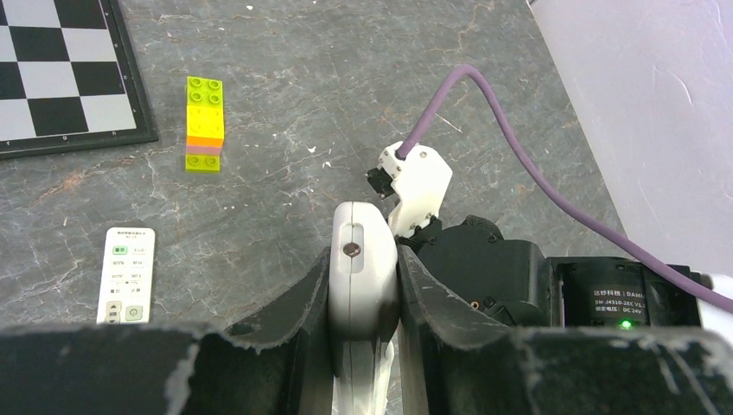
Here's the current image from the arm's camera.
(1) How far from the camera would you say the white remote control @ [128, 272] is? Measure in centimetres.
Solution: Depth: 30.5 centimetres.
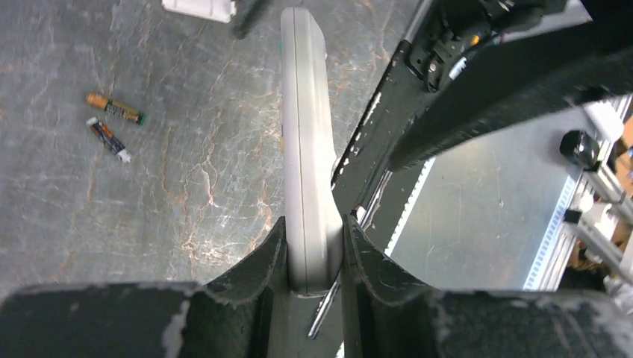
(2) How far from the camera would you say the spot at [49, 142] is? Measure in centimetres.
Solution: Depth: 24.9 centimetres.
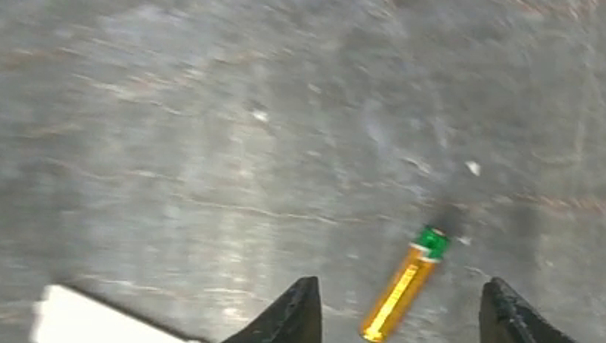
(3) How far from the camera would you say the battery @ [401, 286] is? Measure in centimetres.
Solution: Depth: 20.2 centimetres.
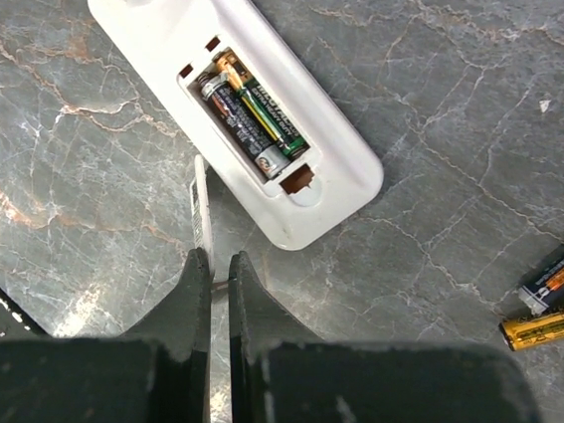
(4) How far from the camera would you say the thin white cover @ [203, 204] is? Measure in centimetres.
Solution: Depth: 15.2 centimetres.
